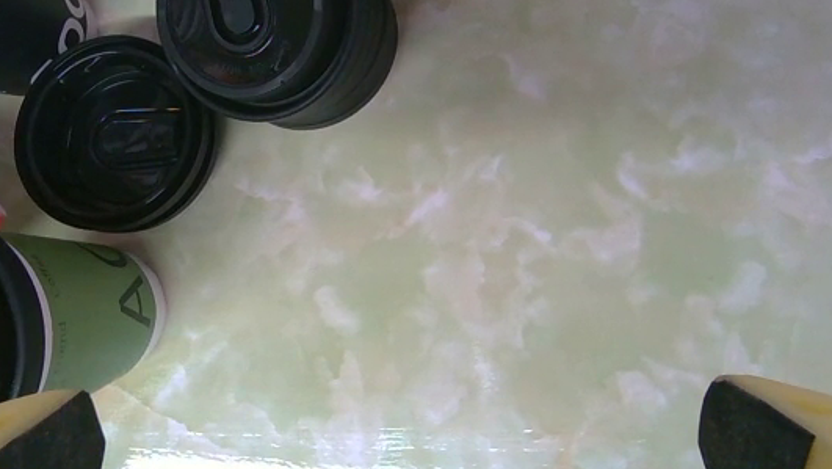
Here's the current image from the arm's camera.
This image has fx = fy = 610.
**To set a sponge in the opposite half of the image from the black lid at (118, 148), should the robot put it in the left or right half?**
right

**Because of the black lid, which side of the frame is the risky lane, right or left?**
left

